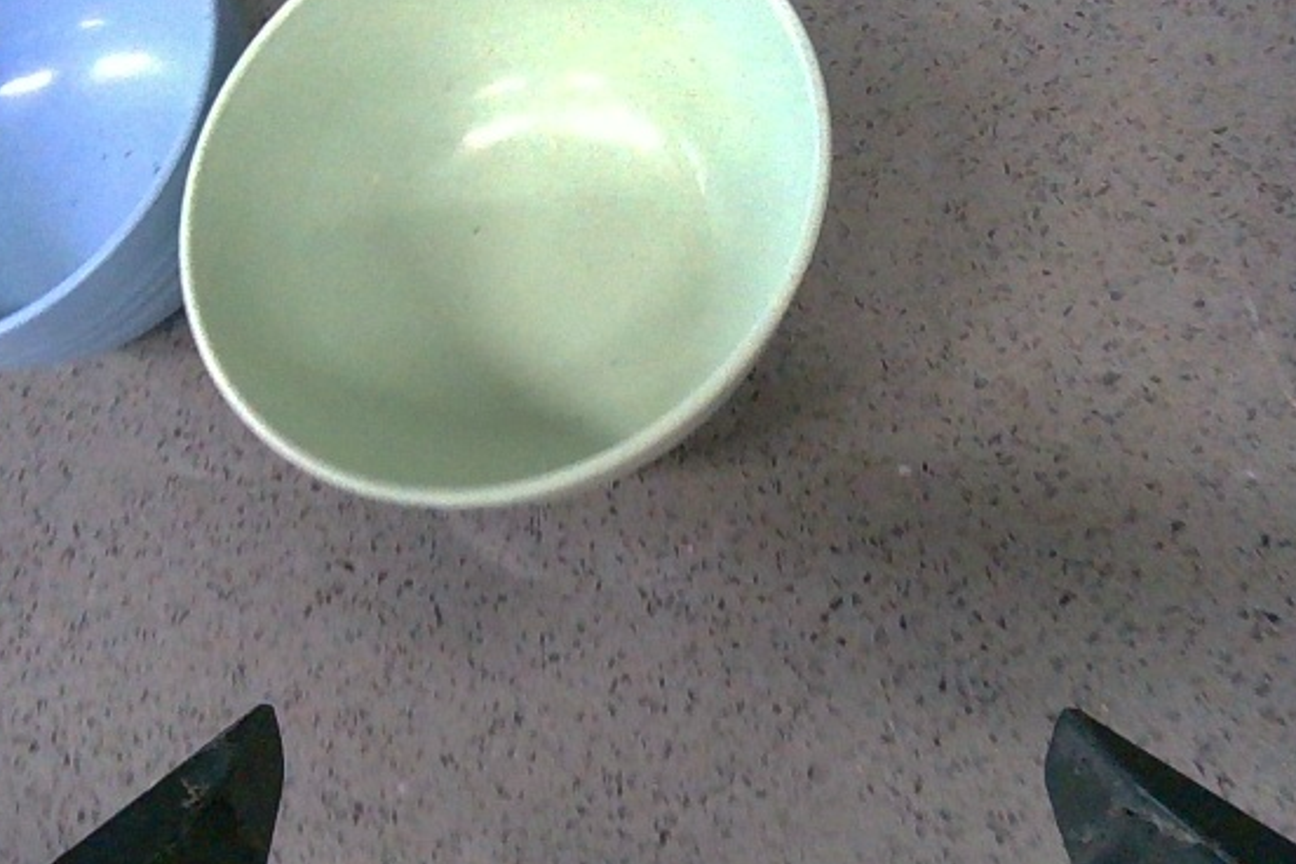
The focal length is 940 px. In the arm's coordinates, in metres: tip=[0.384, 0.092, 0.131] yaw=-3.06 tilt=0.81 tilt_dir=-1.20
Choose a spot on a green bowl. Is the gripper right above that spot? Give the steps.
Green bowl: pixel (505, 203)
Spot straight below the gripper: (744, 743)
Gap right in the image ≈ -0.057 m
Gap up in the image ≈ 0.137 m
Image right, in the arm's axes = (cos(yaw), sin(yaw)) = (cos(-3.06), sin(-3.06)) = (-0.997, -0.082)
Image up, in the arm's axes = (-sin(yaw), cos(yaw)) = (0.082, -0.997)
Move = gap right × image right + gap up × image up = -0.057 × (-0.997, -0.082) + 0.137 × (0.082, -0.997) = (0.068, -0.132) m
Target = tip + move = (0.384, 0.092) + (0.068, -0.132) = (0.452, -0.040) m
Length of the move = √(0.068² + (-0.132)²) = 0.148 m
Lined up (within 0.02 m)? 0.148 ≥ 0.02, so no
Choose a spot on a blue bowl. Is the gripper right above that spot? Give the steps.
Blue bowl: pixel (15, 92)
Spot straight below the gripper: (744, 743)
Gap right in the image ≈ -0.209 m
Gap up in the image ≈ 0.188 m
Image right, in the arm's axes = (cos(yaw), sin(yaw)) = (cos(-3.06), sin(-3.06)) = (-0.997, -0.082)
Image up, in the arm's axes = (-sin(yaw), cos(yaw)) = (0.082, -0.997)
Move = gap right × image right + gap up × image up = -0.209 × (-0.997, -0.082) + 0.188 × (0.082, -0.997) = (0.224, -0.170) m
Target = tip + move = (0.384, 0.092) + (0.224, -0.170) = (0.608, -0.078) m
Length of the move = √(0.224² + (-0.170)²) = 0.281 m
Lined up (within 0.02 m)? 0.281 ≥ 0.02, so no
